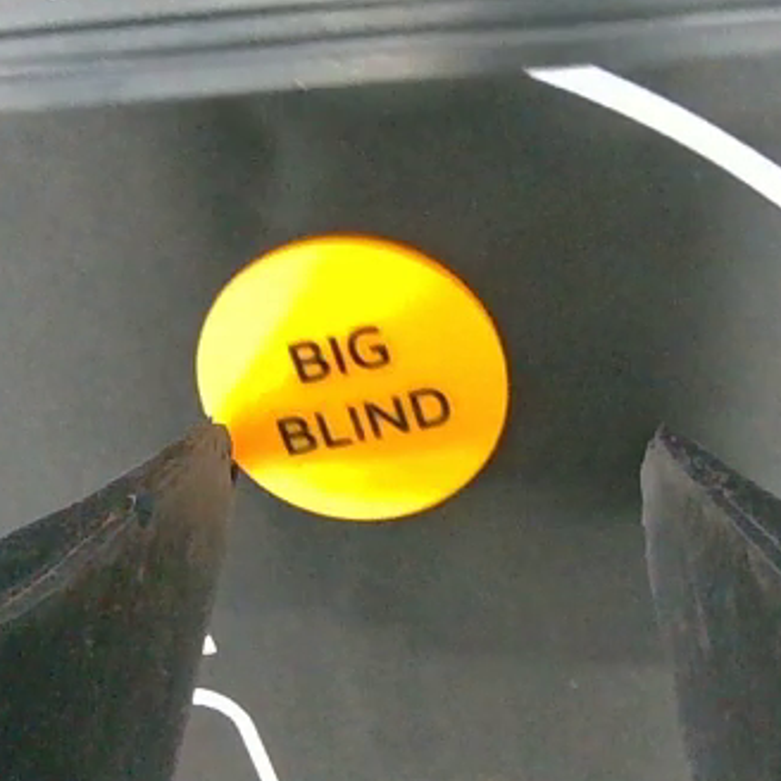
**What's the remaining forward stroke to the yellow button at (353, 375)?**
0.7 cm

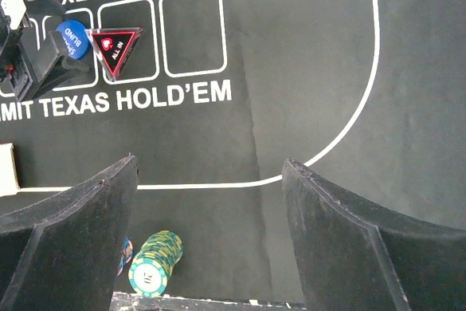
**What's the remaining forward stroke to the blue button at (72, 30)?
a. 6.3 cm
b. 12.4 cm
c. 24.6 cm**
c.

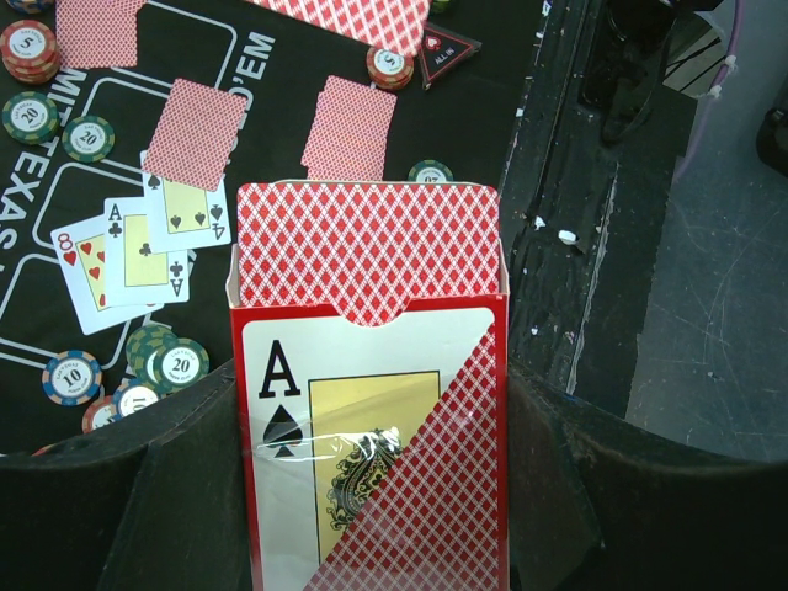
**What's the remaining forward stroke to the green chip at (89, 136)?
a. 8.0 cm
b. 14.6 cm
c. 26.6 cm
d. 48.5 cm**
c.

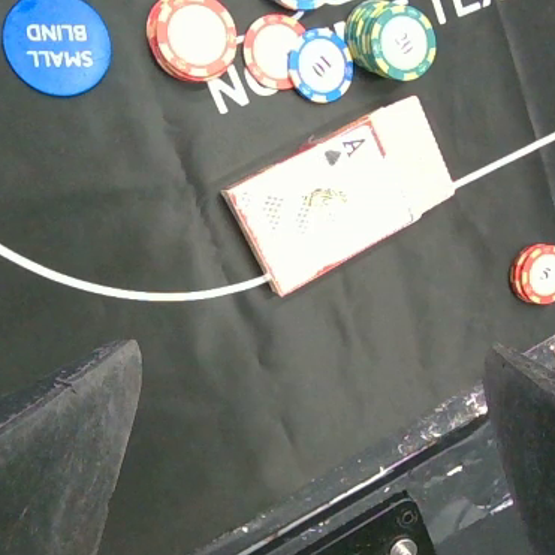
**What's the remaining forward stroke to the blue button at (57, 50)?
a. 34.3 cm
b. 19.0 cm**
b.

